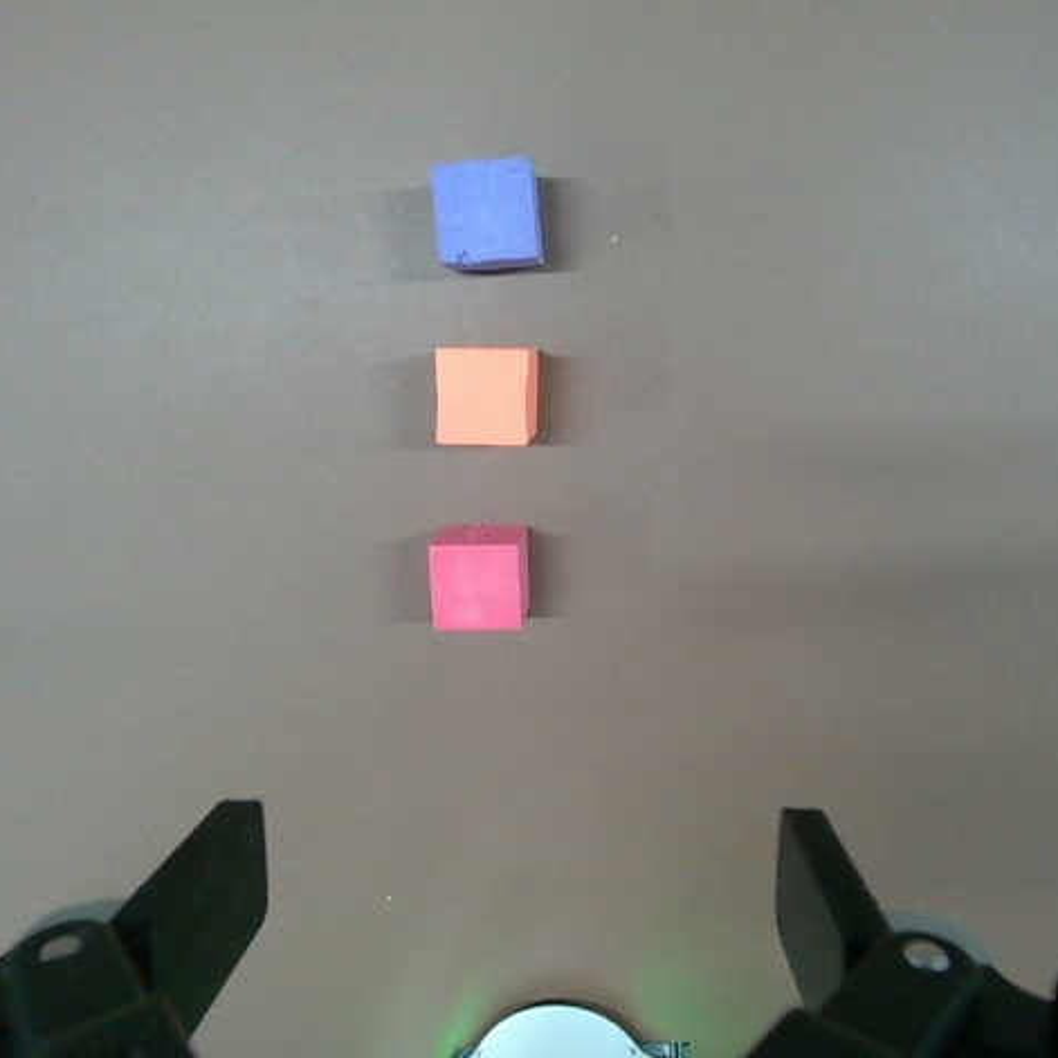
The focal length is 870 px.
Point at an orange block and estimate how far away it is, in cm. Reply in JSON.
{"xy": [484, 382], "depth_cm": 54.5}
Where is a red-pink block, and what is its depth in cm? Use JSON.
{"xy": [477, 562], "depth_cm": 57.5}
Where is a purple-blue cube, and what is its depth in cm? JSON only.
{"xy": [488, 205], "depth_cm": 52.9}
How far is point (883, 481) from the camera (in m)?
0.61
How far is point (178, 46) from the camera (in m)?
0.57
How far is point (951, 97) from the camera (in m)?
0.56
